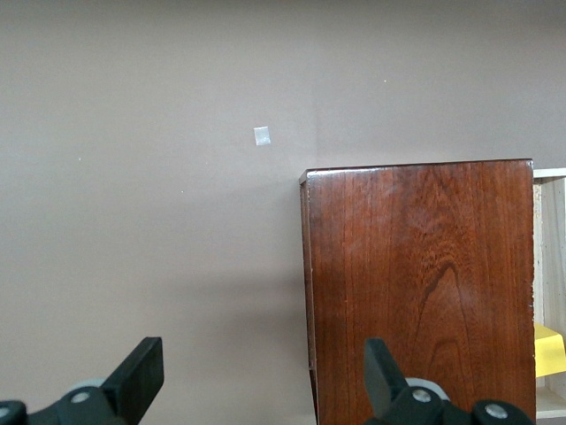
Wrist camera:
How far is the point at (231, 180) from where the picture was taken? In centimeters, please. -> 58.6 cm
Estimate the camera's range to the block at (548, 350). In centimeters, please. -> 43.5 cm
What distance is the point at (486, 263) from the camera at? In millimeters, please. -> 388 mm
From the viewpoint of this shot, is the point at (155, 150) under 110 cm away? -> Yes
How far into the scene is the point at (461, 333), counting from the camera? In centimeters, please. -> 39.3 cm
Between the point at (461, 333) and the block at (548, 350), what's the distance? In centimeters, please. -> 14.5 cm
